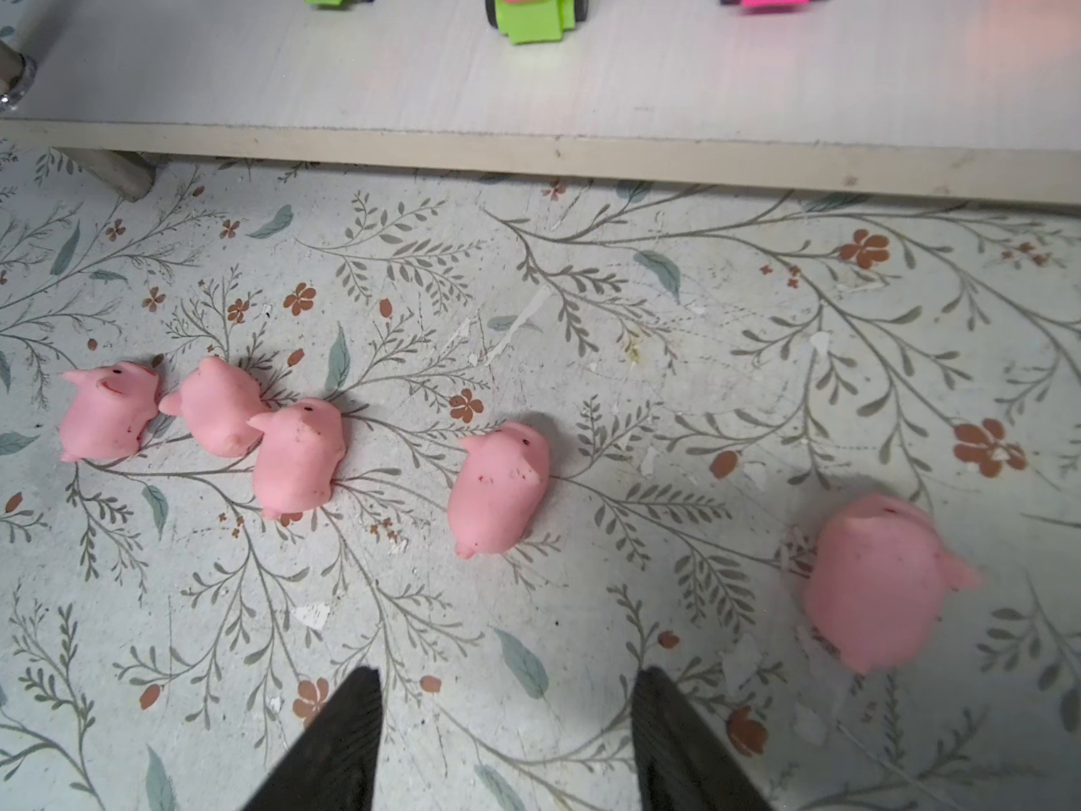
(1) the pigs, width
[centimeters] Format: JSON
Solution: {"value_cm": 3.2}
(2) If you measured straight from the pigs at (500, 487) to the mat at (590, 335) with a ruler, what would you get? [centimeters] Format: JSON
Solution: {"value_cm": 7.3}
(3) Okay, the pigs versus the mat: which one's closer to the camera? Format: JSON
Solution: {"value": "pigs"}
